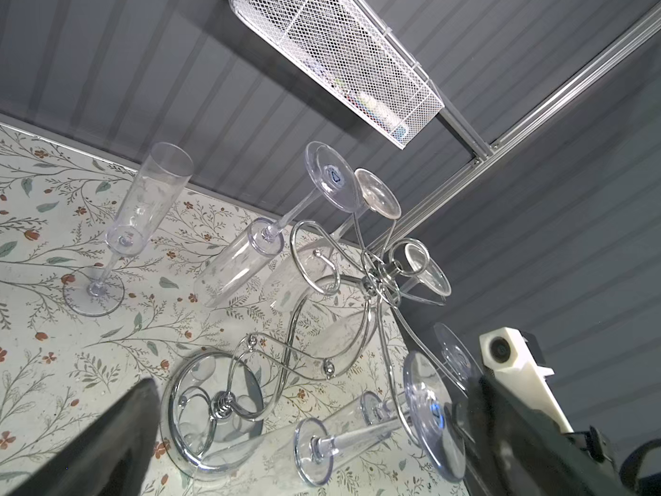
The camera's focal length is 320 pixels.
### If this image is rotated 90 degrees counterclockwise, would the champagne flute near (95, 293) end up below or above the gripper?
below

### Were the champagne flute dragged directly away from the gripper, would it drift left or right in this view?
left

